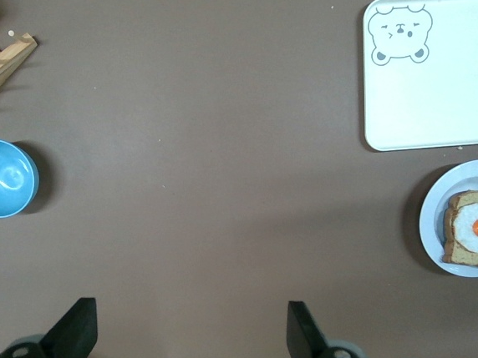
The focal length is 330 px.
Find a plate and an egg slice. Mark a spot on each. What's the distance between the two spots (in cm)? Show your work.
Plate: pixel (460, 179), depth ≈ 58.5 cm
Egg slice: pixel (465, 222), depth ≈ 58.5 cm
Offset in the image plane ≈ 7.8 cm
Depth offset = 58.5 - 58.5 = 0.0 cm
Total distance = √(offset in the image plane² + depth offset²) = √(7.8² + 0.0²) = 7.8 cm
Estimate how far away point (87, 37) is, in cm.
57.5
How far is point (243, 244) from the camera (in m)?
0.623
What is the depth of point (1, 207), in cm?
58.2
